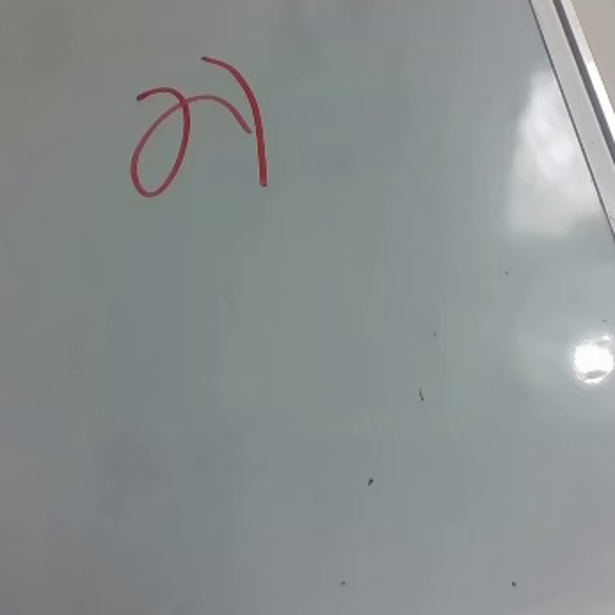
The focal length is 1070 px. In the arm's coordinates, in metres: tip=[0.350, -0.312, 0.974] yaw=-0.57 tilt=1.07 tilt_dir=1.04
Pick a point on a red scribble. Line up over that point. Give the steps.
Red scribble: at (187, 128)
Where the gripper would land: below the picture
Error right in the picture ≈ -0.064 m
Error up in the picture ≈ 0.285 m
Picture right, in the arm's axes = (cos(yaw), sin(yaw)) = (cos(-0.57), sin(-0.57)) = (0.842, -0.540)
Picture up, in the arm's axes = (-sin(yaw), cos(yaw)) = (0.540, 0.842)
Move = error right × picture right + error up × picture up = -0.064 × (0.842, -0.540) + 0.285 × (0.540, 0.842) = (0.100, 0.275) m
Goal = tip + move = (0.350, -0.312) + (0.100, 0.275) = (0.450, -0.037) m
Distance to move = √(0.100² + 0.275²) = 0.293 m
Lined up before the move (within 0.02 m)? 0.293 ≥ 0.02, so no
